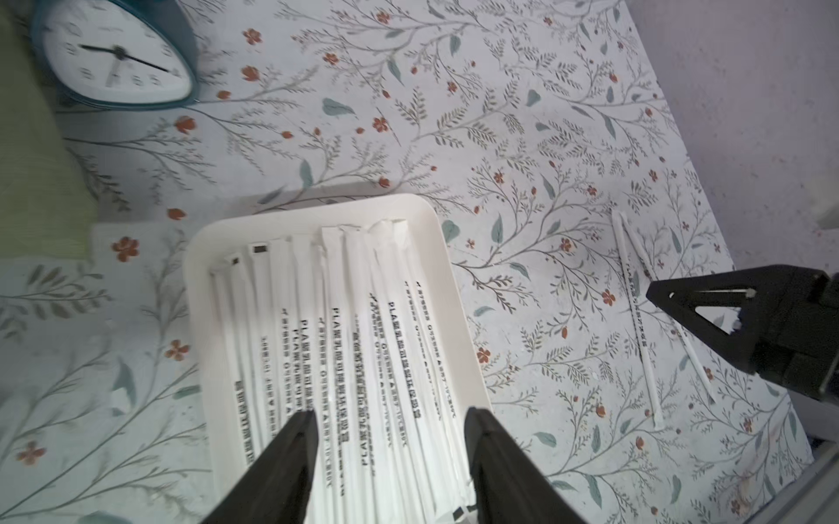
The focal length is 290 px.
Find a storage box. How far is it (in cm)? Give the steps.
Position in the image: (200, 271)
Edges: (201, 389), (474, 349)
Size in the image = sqrt((474 - 201)**2 + (389 - 349)**2) = 276 px
True size ~ 19.0 cm
Distance from the camera = focal length * true size / size in the image = 290 * 19.0 / 276 = 20.0 cm
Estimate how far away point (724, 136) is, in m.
0.459
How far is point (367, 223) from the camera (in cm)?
24.9
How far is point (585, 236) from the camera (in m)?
0.353
